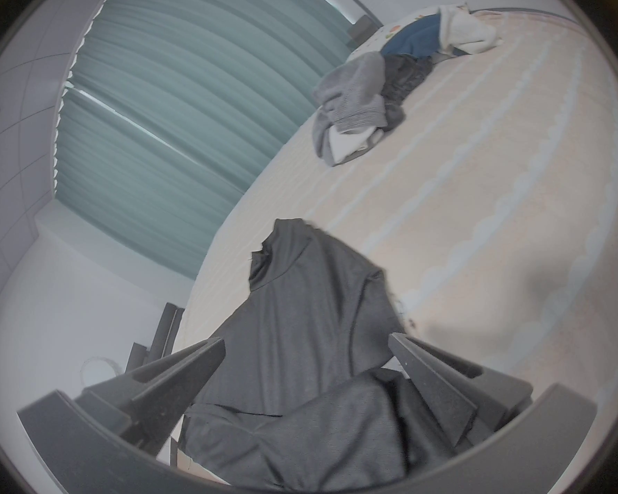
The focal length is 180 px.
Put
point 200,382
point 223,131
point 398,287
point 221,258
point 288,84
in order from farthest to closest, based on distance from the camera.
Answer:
point 223,131 > point 288,84 > point 221,258 > point 398,287 > point 200,382

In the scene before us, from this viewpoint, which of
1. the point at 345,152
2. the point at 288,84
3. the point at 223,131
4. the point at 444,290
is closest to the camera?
the point at 444,290

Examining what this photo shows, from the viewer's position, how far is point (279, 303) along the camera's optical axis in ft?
0.837

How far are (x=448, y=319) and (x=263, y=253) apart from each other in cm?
31.2

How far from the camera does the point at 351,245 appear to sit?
0.210m

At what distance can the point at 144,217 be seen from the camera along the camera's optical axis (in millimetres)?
1569

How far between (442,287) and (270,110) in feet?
5.248

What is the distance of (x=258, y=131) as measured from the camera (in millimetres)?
1297

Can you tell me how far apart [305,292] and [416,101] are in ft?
1.249

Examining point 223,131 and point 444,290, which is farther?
point 223,131

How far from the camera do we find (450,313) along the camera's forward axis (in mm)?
103

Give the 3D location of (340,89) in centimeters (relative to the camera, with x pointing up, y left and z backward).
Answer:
(28.0, -5.8, -25.6)

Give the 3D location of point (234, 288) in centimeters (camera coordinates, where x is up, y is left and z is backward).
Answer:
(-10.6, 19.1, -43.5)

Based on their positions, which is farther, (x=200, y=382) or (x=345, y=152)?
(x=345, y=152)

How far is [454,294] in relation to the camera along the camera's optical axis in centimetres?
10.7

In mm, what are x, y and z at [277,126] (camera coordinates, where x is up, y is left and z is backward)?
(981, 248, -1295)

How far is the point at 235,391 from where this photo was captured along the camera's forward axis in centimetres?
22.4

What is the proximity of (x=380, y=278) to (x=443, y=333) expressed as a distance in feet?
0.228

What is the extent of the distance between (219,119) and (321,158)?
1329mm

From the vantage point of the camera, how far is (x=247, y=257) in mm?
469

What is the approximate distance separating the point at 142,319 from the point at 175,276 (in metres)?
0.743

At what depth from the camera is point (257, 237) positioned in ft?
1.613

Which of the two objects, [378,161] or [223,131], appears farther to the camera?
[223,131]
